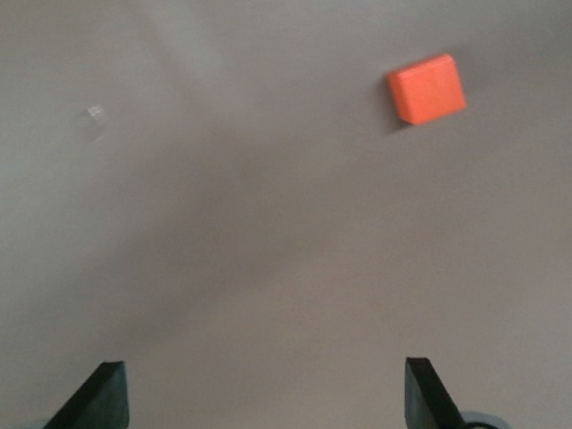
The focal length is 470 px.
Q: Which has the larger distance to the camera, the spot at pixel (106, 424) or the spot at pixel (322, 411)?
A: the spot at pixel (322, 411)
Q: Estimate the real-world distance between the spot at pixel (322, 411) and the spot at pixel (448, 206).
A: 28.0 cm
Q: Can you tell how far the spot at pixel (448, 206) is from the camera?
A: 48.9 cm
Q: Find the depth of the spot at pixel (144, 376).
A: 53.5 cm
